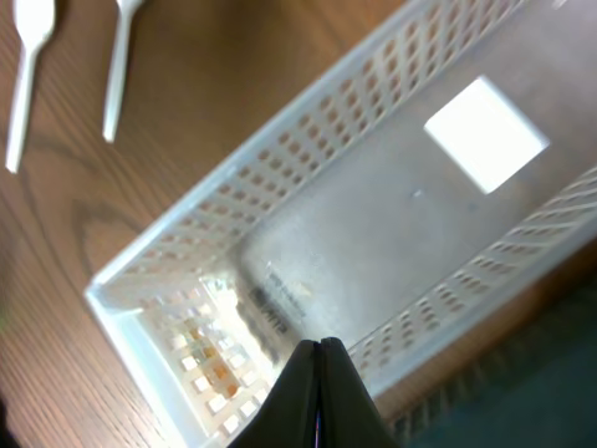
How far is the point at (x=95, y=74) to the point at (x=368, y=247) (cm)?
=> roughly 25.7 cm
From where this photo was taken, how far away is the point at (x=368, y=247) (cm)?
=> 26.0 cm or so.
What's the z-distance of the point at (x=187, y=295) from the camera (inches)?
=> Maybe 10.7 in.
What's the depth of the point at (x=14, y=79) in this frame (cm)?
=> Maybe 34.9 cm.
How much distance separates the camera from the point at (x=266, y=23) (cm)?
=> It's roughly 29.2 cm from the lens.
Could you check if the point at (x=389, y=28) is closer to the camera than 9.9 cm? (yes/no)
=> no
